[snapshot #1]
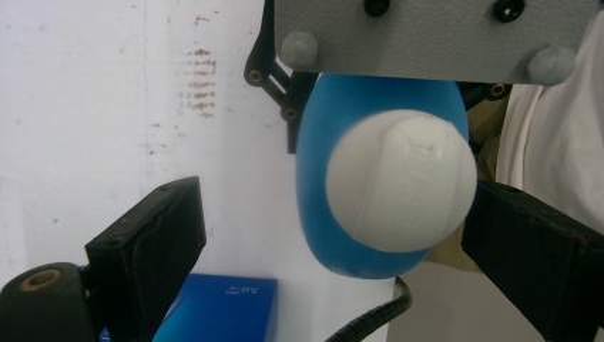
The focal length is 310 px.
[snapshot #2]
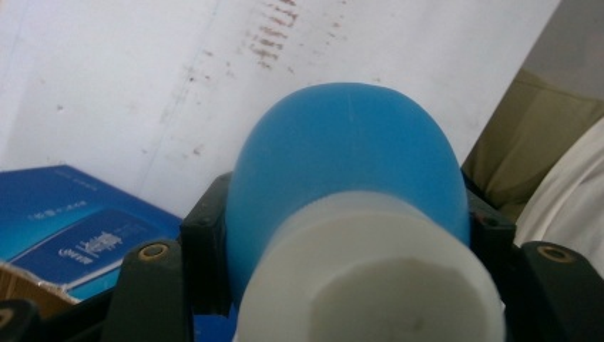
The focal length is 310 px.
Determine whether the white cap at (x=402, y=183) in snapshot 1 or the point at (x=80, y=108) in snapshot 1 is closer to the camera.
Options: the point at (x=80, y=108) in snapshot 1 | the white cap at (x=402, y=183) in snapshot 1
the white cap at (x=402, y=183) in snapshot 1
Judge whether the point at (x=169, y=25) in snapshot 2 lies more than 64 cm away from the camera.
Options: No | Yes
No
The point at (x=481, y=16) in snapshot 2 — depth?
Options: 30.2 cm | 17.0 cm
30.2 cm
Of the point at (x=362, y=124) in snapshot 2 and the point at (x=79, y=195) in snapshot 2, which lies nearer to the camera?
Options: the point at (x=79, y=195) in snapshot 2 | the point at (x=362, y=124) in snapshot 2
the point at (x=362, y=124) in snapshot 2
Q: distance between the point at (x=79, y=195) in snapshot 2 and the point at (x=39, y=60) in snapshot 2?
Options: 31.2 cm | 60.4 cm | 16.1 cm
16.1 cm
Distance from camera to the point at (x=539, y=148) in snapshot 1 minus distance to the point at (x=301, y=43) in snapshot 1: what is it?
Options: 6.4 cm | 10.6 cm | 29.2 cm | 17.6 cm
29.2 cm
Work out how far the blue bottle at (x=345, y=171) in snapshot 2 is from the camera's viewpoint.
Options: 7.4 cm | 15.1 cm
7.4 cm
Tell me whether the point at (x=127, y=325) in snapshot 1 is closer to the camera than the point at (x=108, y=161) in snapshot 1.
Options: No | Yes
Yes
